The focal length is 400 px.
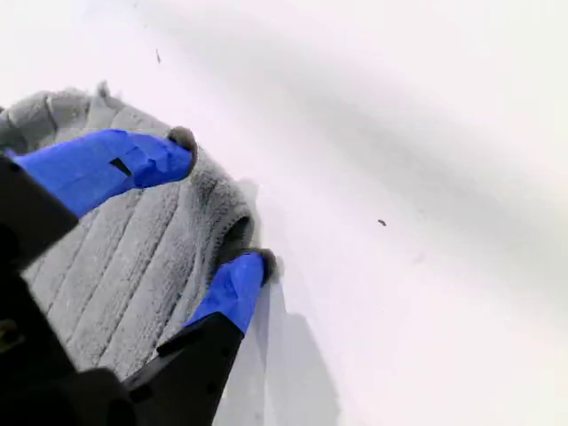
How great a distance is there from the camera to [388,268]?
0.14m

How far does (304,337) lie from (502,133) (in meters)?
0.10

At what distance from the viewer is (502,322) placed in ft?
0.41

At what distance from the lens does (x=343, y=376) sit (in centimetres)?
14.5

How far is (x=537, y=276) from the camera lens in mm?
124

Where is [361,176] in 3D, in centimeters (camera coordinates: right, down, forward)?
(2.9, -1.4, 15.5)

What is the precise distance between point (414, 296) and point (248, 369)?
7.3 centimetres

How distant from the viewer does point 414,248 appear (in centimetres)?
14.1

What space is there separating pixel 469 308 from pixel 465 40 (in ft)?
0.31

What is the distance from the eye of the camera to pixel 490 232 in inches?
5.20

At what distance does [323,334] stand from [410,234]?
4.9 centimetres

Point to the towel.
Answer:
(134, 249)

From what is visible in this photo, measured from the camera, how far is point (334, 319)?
0.491 ft

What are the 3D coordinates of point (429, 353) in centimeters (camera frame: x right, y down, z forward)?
(4.7, 4.7, 13.3)

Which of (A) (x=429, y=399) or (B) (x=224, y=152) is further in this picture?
(B) (x=224, y=152)

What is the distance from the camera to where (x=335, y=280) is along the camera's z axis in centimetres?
15.2
